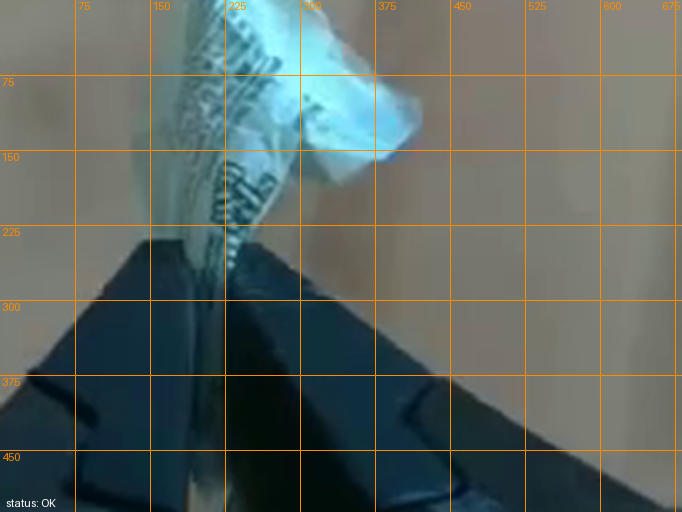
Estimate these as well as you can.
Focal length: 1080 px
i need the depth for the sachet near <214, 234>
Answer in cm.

About 10.5 cm

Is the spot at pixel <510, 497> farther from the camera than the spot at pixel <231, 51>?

No

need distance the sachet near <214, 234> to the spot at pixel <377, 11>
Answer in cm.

About 4.7 cm

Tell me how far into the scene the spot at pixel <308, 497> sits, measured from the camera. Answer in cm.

About 7.9 cm

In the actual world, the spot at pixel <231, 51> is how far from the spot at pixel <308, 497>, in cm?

About 5.0 cm

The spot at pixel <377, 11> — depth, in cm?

About 13.8 cm

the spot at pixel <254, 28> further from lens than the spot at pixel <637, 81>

No

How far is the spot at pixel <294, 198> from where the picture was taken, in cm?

About 13.3 cm

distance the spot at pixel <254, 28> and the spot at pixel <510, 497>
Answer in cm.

About 6.2 cm

